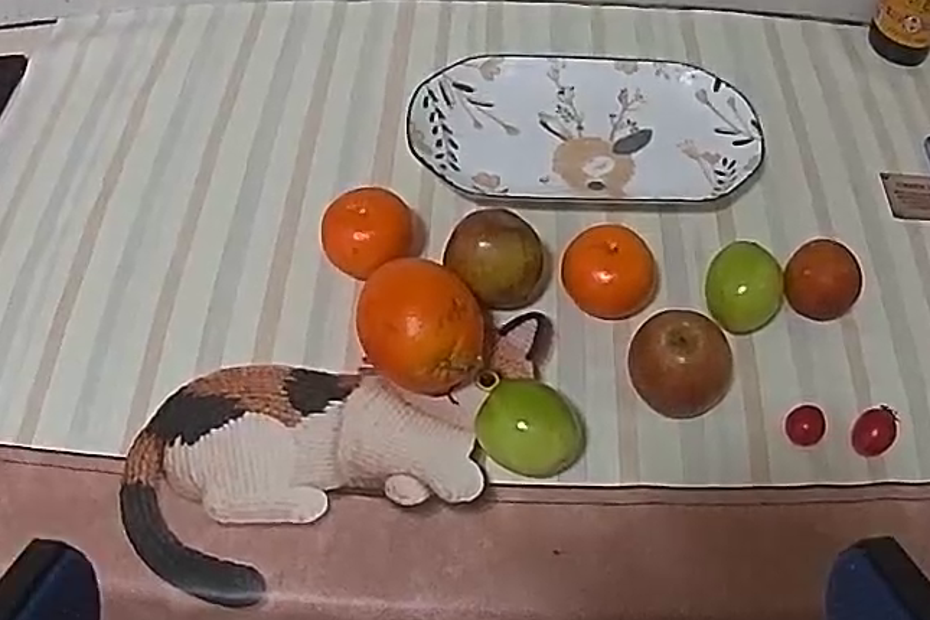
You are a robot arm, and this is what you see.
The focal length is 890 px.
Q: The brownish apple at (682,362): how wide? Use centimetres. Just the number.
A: 6.6
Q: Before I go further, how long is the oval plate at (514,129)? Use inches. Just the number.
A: 11.0
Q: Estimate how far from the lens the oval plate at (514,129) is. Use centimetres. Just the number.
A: 68.9
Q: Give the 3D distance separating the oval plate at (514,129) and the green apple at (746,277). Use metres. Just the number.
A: 0.229
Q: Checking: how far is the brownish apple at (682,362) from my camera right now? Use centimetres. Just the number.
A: 51.6
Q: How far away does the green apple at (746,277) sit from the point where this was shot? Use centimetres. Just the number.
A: 55.6
